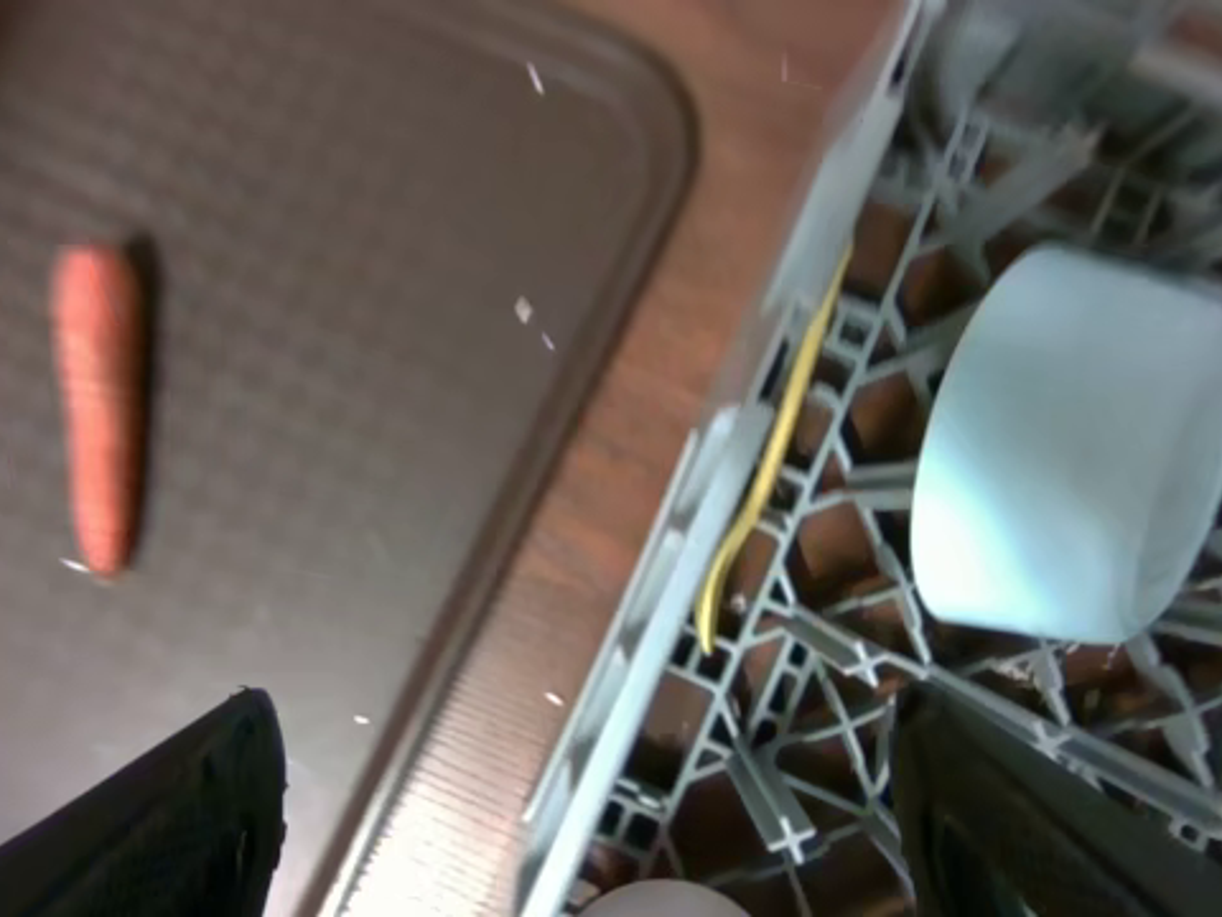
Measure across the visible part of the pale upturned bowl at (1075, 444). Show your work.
Actual size ≈ 10.3 cm
Edge pixels: (1027, 635), (1131, 265)
Apparent size = √((1131 - 1027)² + (635 - 265)²) = 384 px
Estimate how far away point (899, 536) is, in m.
0.307
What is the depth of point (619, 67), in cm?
32.9
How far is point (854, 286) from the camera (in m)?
0.316
